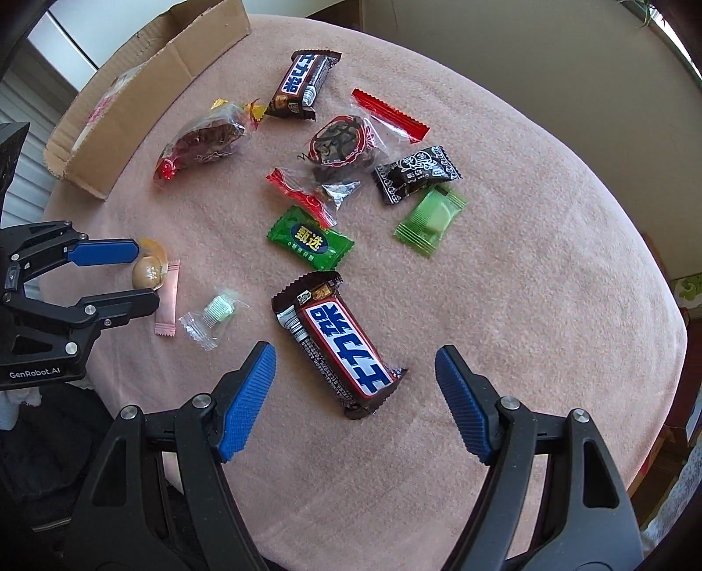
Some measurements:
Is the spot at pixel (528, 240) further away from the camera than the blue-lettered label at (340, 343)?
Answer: yep
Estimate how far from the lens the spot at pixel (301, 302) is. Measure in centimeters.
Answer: About 13.3 centimeters from the camera.
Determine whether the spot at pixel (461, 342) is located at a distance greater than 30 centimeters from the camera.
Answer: nope
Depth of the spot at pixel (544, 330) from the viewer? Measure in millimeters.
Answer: It's 136 millimeters away.
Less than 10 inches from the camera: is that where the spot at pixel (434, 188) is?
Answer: yep
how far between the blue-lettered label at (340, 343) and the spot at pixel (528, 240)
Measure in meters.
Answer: It comes to 0.131 meters.
